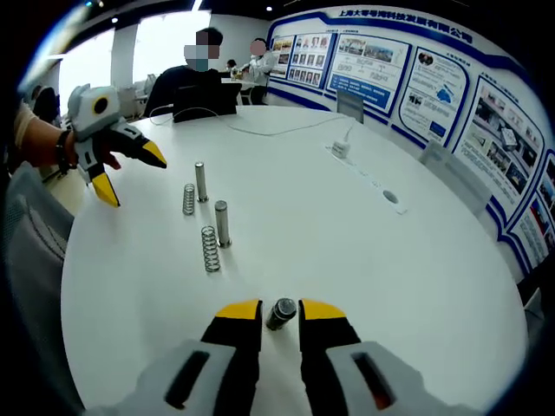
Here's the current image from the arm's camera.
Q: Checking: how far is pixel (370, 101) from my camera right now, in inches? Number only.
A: 69.6
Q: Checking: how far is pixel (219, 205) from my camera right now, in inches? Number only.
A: 6.2
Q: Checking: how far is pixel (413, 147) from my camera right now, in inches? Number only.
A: 59.9
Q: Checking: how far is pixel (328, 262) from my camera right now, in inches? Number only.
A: 8.0
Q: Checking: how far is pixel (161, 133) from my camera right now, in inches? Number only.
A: 15.6
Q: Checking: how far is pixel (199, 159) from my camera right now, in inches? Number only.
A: 12.3
